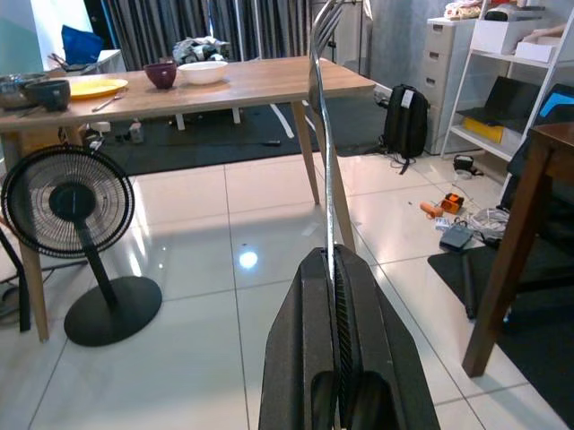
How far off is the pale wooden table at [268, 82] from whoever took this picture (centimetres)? around 99 centimetres
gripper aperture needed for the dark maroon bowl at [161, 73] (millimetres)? around 74 millimetres
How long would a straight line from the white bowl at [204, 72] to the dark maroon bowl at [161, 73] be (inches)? around 4 inches
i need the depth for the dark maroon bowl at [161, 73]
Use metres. around 0.99 metres
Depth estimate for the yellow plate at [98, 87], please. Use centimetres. around 102 centimetres
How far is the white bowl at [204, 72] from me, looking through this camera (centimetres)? around 100 centimetres
